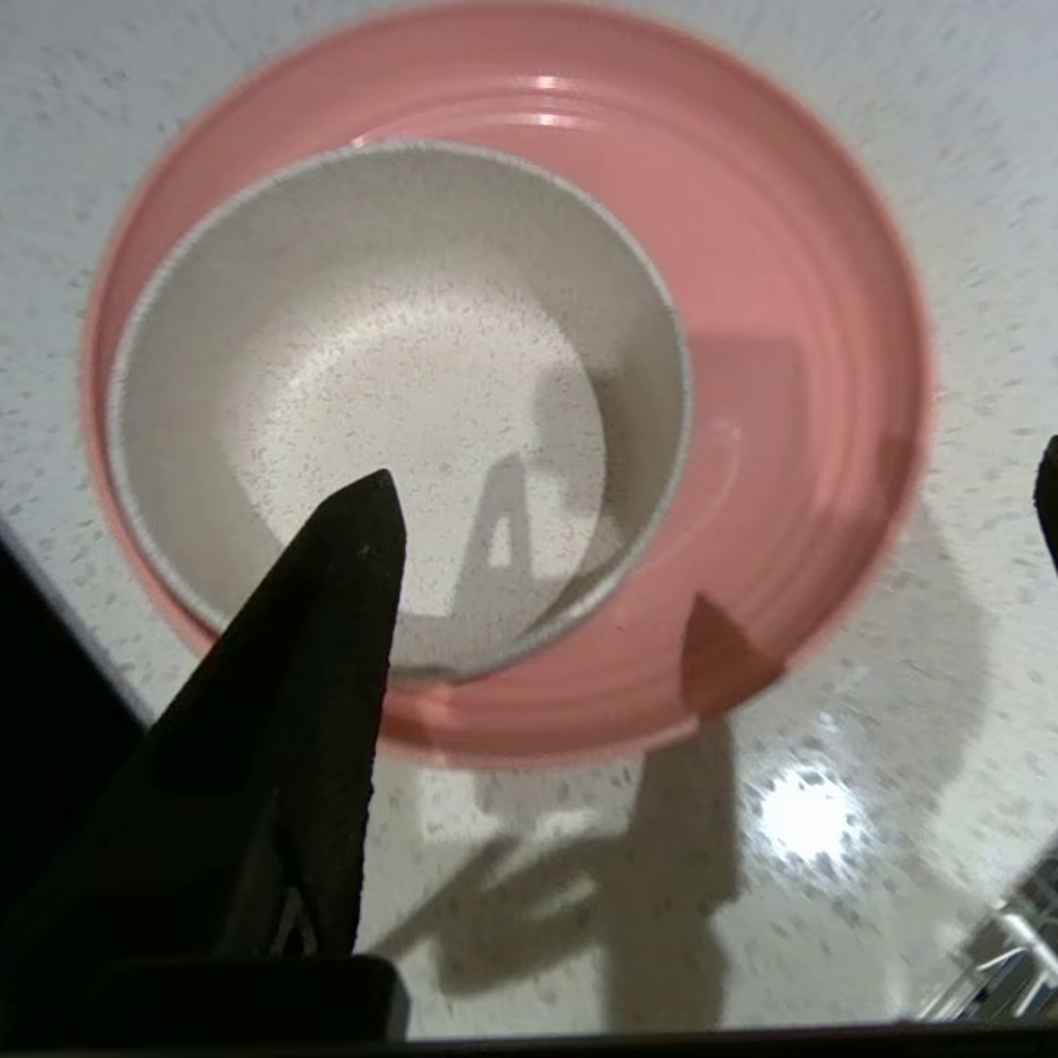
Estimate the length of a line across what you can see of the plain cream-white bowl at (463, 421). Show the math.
Real span ~ 12.6 cm
Edges: (130, 331), (673, 478)
Span in the image = sqrt((673 - 130)**2 + (478 - 331)**2) = 563 px
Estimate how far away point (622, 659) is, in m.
0.230
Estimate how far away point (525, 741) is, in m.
0.211
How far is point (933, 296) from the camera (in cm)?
27.0
